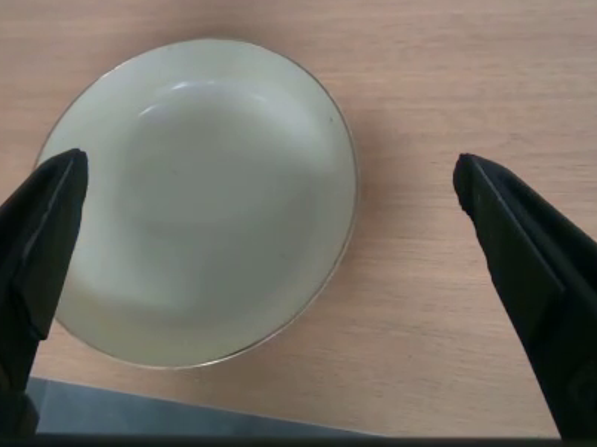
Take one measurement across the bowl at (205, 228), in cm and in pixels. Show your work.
Actual size ≈ 13.9 cm
Opposite edges: (184, 42), (220, 360)
Size in the image = √((220 − 184)² + (360 − 42)²) = 320 px
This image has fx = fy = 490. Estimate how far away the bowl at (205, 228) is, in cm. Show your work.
Depth = focal length × actual size ÷ size in the image = 490 × 13.9 ÷ 320 = 21.3 cm
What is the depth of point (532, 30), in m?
0.207
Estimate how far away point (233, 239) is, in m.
0.198
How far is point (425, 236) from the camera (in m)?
0.180
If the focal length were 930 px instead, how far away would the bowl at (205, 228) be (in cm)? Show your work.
Depth = focal length × actual size ÷ size in the image = 930 × 13.9 ÷ 320 = 40.4 cm
